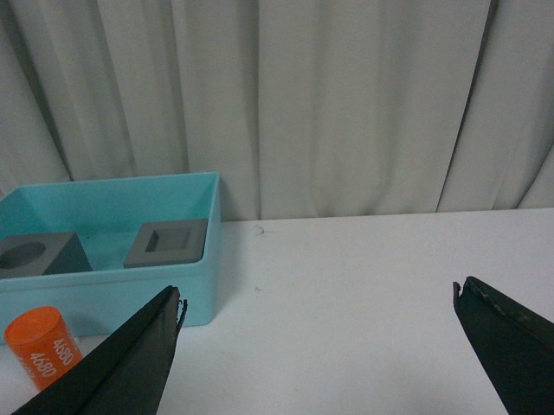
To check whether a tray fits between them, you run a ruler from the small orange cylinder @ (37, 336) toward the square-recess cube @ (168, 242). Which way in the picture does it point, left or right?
Right.
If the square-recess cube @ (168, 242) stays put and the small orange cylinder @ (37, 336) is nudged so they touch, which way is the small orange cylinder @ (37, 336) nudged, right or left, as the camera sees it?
Right.
